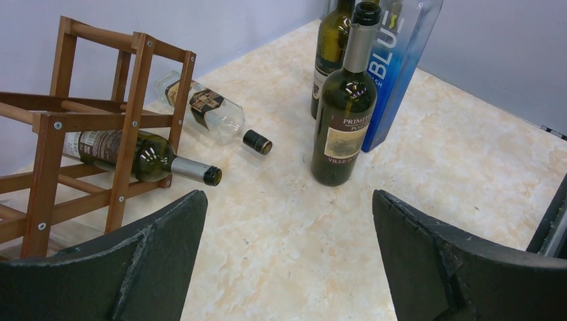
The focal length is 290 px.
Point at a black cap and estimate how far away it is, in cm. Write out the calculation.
Location: (255, 140)
Edges: (244, 134), (269, 150)
Size in pixels = √((269 - 244)² + (150 - 134)²) = 30 px
Physical size ≈ 5.3 cm
Depth = focal length × physical size / size in pixels = 290 × 5.3 / 30 = 51.2 cm
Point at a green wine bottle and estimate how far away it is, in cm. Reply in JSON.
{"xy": [333, 27], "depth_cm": 44.7}
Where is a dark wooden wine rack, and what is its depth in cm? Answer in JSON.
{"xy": [57, 114], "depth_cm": 28.3}
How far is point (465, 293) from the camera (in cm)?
7.2
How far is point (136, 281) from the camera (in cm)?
8.1
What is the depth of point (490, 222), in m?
0.468
